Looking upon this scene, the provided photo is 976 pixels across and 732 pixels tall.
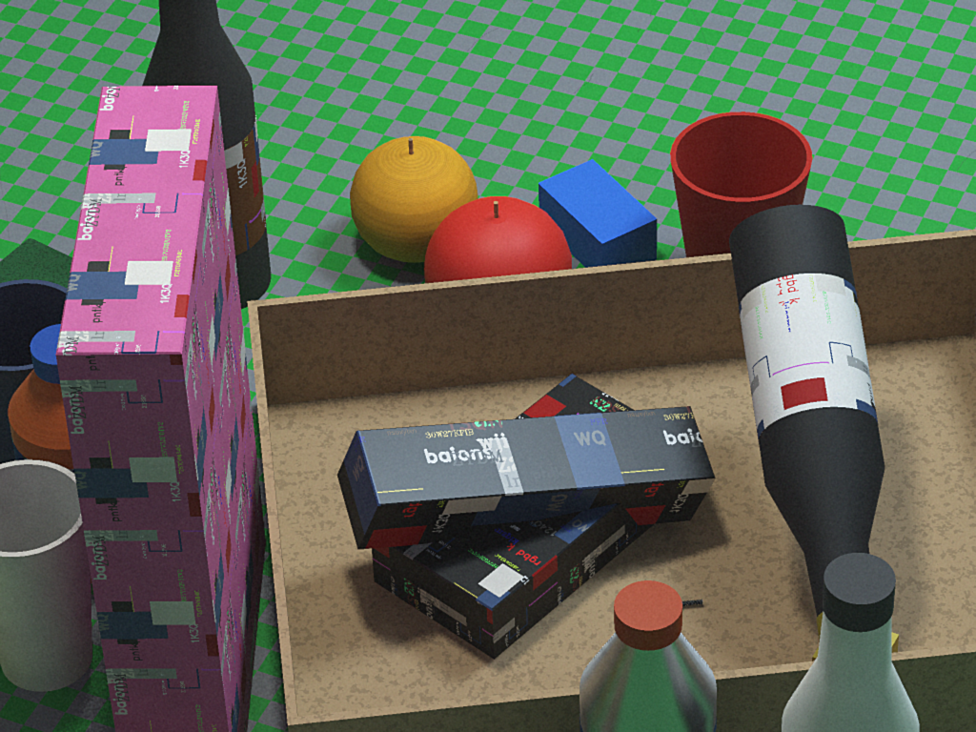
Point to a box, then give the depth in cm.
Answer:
(521, 473), 169.7 cm

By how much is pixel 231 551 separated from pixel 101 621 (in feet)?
0.291

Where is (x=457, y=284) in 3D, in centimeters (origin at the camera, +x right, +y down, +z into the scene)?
(-1.6, -4.3, 180.0)

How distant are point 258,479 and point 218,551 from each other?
0.179 m

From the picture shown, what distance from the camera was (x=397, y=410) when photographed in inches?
72.22

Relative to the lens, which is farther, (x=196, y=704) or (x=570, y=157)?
(x=570, y=157)

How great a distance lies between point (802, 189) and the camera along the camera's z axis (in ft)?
6.037

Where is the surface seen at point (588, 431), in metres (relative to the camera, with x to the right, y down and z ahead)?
(0.051, 0.033, 1.724)

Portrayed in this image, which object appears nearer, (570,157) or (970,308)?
(970,308)

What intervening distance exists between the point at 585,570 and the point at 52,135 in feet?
1.611

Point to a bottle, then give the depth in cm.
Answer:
(809,380), 166.8 cm

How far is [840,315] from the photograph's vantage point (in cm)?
169.0

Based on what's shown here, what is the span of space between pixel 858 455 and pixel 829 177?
35.4 cm

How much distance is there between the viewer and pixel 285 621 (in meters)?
1.624

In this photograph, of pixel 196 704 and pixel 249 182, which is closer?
pixel 196 704

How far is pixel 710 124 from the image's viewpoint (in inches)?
73.83

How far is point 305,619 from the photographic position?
67.84 inches

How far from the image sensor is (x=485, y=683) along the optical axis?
168.7cm

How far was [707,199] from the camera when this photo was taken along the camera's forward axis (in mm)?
1828
